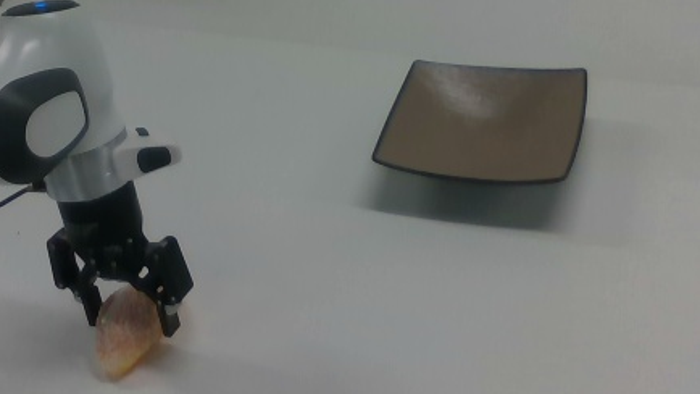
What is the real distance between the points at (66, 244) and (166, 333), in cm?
13.2
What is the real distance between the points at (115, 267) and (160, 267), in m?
0.05
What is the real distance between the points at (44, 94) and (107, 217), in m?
0.16
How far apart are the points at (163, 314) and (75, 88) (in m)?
0.26
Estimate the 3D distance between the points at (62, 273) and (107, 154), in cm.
17.4
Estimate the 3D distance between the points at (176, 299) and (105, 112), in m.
0.19
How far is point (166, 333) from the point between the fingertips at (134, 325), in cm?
4.9
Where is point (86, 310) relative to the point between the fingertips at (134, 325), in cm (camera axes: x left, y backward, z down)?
5.0, -0.7, -1.3
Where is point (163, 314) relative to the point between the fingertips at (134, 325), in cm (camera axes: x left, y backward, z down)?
-3.2, 4.2, -2.1
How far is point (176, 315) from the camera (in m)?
0.95
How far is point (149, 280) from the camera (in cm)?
94.0
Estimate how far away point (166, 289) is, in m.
0.93
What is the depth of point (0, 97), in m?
0.78
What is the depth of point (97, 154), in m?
0.88
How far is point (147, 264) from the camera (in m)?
0.96
